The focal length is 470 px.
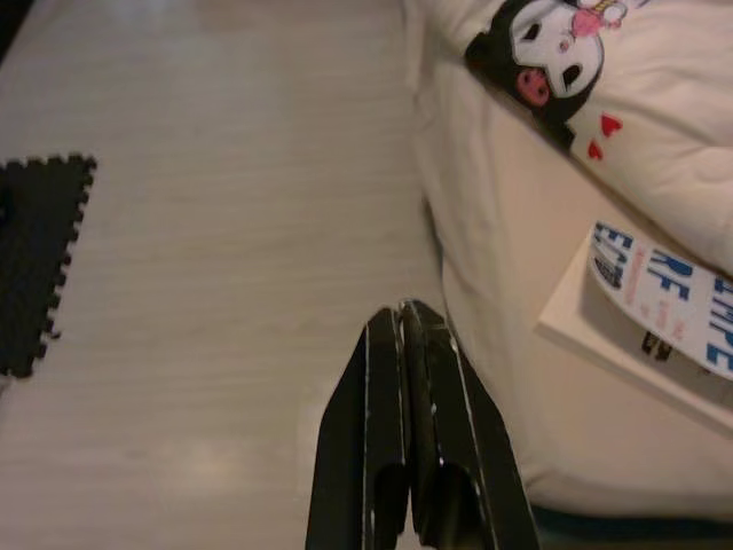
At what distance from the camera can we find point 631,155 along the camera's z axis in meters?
0.421

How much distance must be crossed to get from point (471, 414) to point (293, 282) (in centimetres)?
84.9

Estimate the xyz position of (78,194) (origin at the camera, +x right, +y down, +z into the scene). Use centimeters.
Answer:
(-65.5, -18.6, 104.2)

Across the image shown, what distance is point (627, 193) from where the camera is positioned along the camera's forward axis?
0.447 meters

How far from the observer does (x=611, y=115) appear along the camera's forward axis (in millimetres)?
416

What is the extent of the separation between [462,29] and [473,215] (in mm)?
210

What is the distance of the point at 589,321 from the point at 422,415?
14.78 inches

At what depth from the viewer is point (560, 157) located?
48.6cm

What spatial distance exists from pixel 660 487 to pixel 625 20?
1.265 ft

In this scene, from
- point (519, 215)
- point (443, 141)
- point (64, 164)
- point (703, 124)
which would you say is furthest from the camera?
point (64, 164)

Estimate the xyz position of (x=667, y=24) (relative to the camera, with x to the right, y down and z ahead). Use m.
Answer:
(0.251, -0.216, 0.398)

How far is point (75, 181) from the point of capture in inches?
41.77

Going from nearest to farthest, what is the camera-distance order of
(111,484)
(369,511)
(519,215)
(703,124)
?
1. (369,511)
2. (703,124)
3. (519,215)
4. (111,484)

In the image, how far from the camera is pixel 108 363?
86.6cm

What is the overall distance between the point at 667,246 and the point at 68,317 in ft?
3.240

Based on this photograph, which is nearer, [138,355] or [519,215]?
[519,215]

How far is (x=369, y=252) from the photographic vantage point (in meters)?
0.917

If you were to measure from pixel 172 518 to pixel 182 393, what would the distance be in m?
0.202

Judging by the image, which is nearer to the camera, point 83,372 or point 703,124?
point 703,124

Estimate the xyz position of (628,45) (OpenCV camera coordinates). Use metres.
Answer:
(0.220, -0.200, 0.401)

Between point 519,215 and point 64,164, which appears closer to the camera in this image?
point 519,215

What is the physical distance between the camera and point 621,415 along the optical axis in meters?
0.373

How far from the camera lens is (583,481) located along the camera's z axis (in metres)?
0.360
